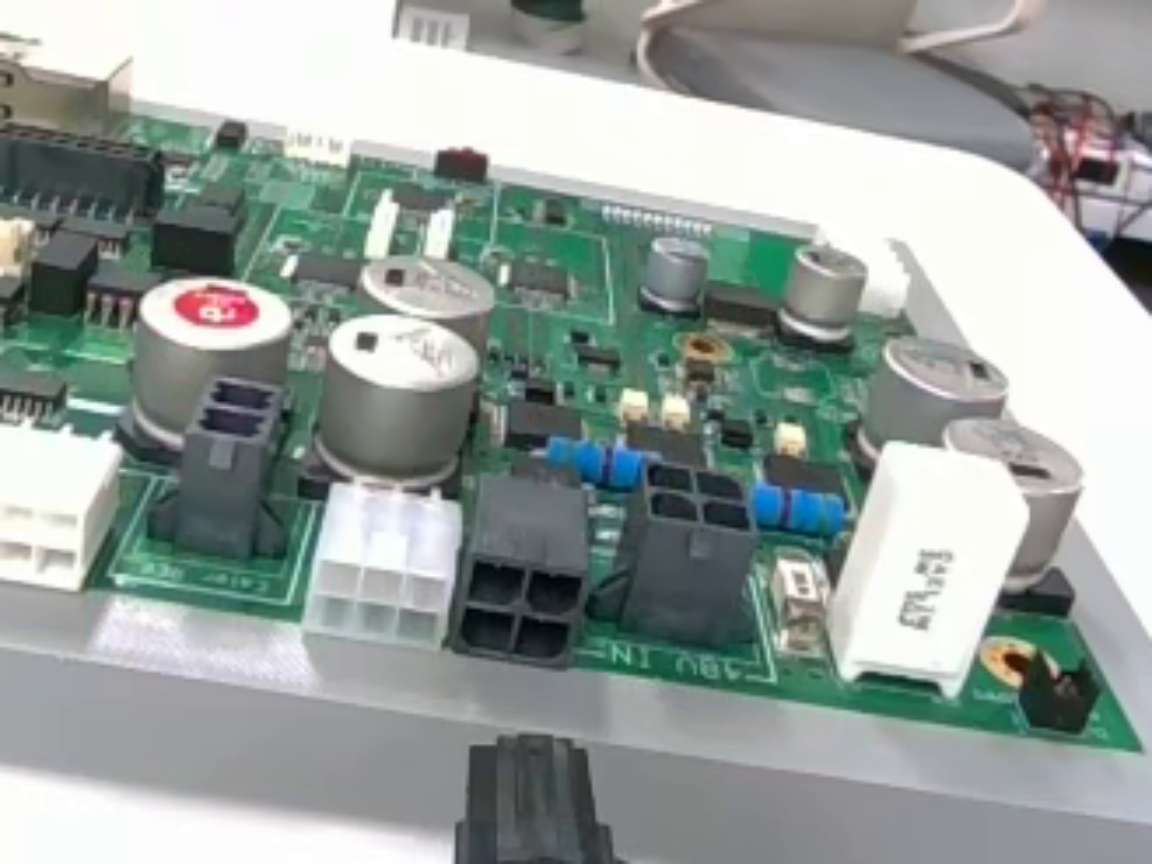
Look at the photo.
Prompt: What is the Euclidean distance between the grey plate @ [793, 778] and the black header @ [516, 557]? Roughly is fine.
Response: 4 cm

Prompt: Verify: width of the white header @ [383, 550] > 3 cm?
(A) Yes
(B) No
Response: B

Prompt: Hey, which is nearer the camera, the black header @ [516, 557] or the small black plug @ [530, 862]?
(A) the black header
(B) the small black plug
Response: B

Prompt: Find the depth of the grey plate @ [793, 778].
(A) 14 cm
(B) 140 cm
(C) 30 cm
(D) 65 cm
Response: A

